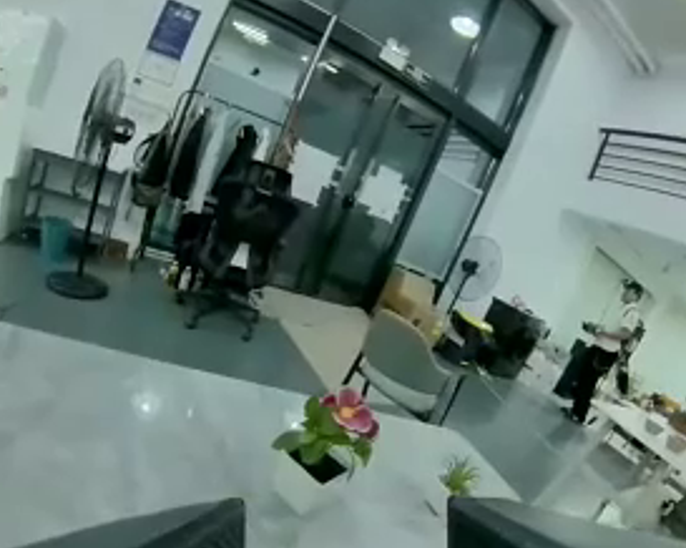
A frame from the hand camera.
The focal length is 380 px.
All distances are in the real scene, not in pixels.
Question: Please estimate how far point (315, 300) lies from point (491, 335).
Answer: 202.4 centimetres.

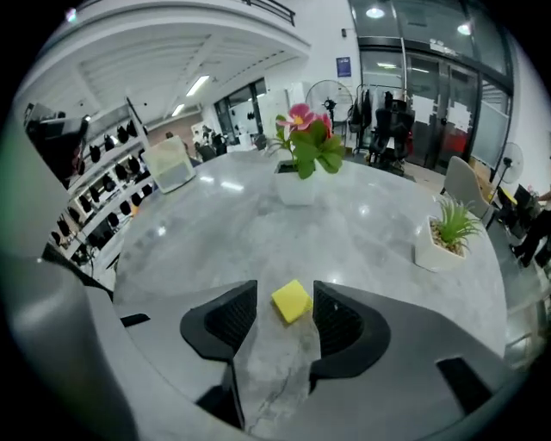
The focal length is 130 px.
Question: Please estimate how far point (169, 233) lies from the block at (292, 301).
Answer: 29.4 centimetres.

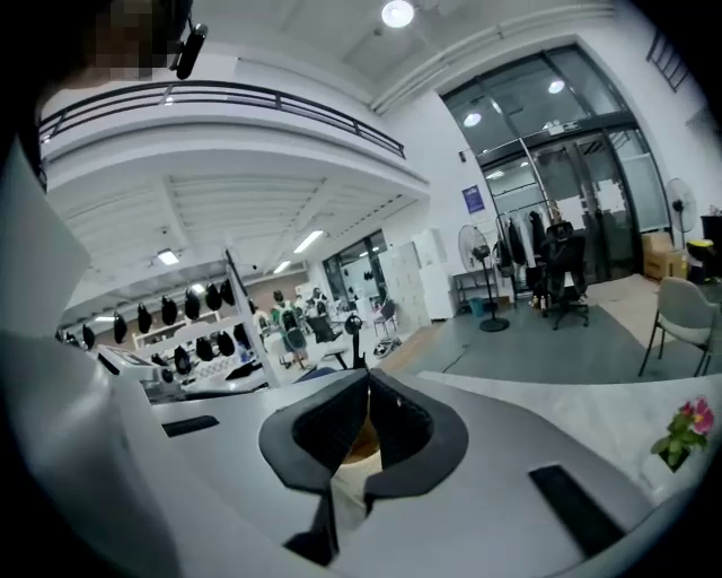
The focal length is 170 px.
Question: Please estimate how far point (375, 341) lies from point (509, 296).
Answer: 281.0 centimetres.

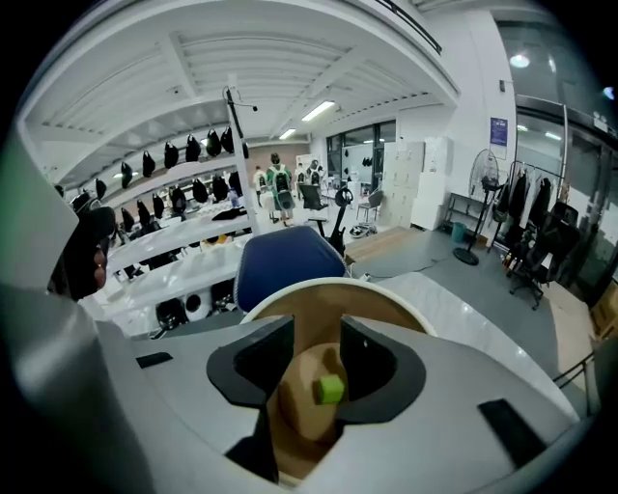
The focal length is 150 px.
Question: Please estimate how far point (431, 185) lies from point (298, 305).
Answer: 301.8 centimetres.

